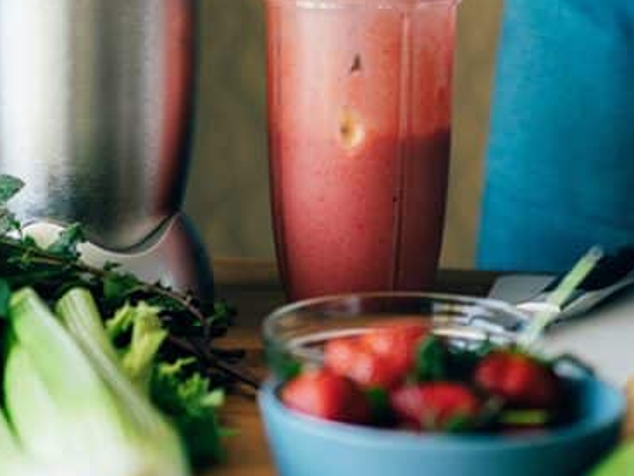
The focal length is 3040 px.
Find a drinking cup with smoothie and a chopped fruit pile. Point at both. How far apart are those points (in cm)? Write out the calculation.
Drinking cup with smoothie: at (360, 114), depth ~ 153.6 cm
Chopped fruit pile: at (429, 385), depth ~ 116.6 cm
Difference across the image ~ 10.6 cm
Depth difference = 153.6 - 116.6 = 37.0 cm
Total distance = sqrt(difference across the image**2 + depth difference**2) = sqrt(10.6**2 + 37.0**2) = 38.5 cm
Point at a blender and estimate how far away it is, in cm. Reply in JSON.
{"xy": [90, 87], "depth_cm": 151.7}
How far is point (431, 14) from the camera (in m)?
1.540
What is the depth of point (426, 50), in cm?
154.3
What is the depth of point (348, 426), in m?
1.158
